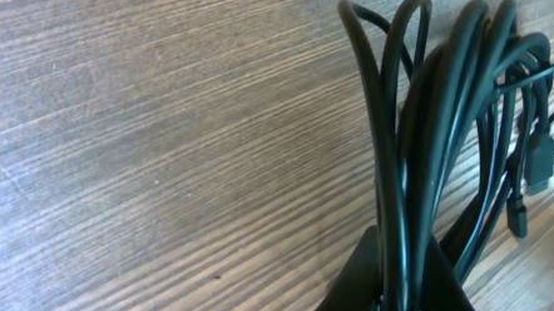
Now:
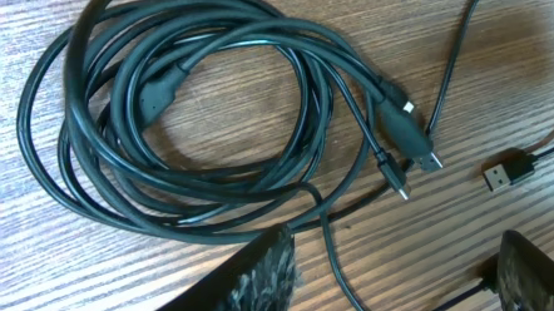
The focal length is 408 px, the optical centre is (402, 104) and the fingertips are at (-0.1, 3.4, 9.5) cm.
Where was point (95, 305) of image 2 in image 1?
out of view
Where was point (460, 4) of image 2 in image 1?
[304, 40]
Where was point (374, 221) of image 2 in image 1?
[247, 265]
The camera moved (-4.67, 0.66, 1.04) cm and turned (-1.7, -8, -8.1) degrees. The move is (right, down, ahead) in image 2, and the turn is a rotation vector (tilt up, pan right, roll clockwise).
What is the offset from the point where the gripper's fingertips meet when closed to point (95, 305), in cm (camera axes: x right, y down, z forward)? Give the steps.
Match in image 1: out of view, so can't triangulate
Depth by eye ≈ 16.6 cm
Right of the camera ≈ -12.6 cm
Down from the camera ≈ 8.3 cm
Offset = (right, down, depth) − fingertips = (-12.6, 8.3, 16.6) − (-0.1, 3.4, 9.5) = (-12.5, 4.9, 7.1) cm
Would closing now pinch that exact spot? no
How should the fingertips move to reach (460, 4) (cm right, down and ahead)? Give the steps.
Match in image 1: (304, 40)
Lens distortion: small
Without the rotation = (304, 40) rotated by (1.7, 8, 8.1) degrees = (373, 20)
Parallax in x = 373 − 460 = -87 px
Pixels from centre = 373 − 402 = -29 px
Depth = (focal length × move right − pixels from centre × move ahead) ÷ parallax = (408 × (-4.67) − (-29) × 1.04) ÷ (-87) = (-1905.36 − (-30.16)) ÷ (-87) = -1875.2 ÷ (-87) = 21.6 cm
Right of the camera = (x − centre x) × depth ÷ focal length = (460 − 402) × 21.6 ÷ 408 = 3.1 cm
Down from the camera = (y − centre y) × depth ÷ focal length = (4 − 104) × 21.6 ÷ 408 = -5.3 cm
Offset = (right, down, depth) − fingertips = (3.1, -5.3, 21.6) − (-0.1, 3.4, 9.5) = (3.2, -8.7, 12.1) cm
Would closing now pinch that exact spot? no
